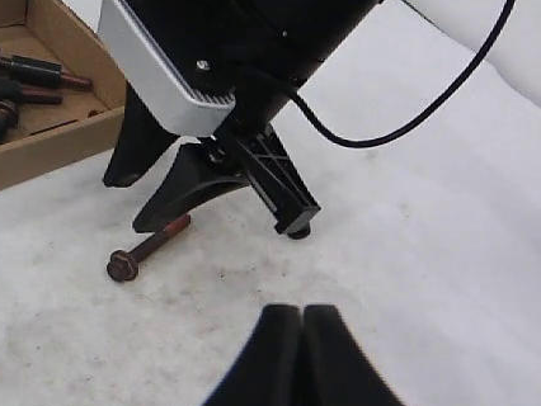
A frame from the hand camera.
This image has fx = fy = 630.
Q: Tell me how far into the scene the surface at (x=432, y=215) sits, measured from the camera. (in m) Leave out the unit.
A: 0.553
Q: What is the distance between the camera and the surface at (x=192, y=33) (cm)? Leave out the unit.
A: 25.4
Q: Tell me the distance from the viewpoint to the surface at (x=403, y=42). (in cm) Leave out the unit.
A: 77.8
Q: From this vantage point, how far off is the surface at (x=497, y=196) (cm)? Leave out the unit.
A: 61.5
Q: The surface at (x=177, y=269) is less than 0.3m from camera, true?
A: no
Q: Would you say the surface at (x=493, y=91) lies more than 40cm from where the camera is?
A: yes
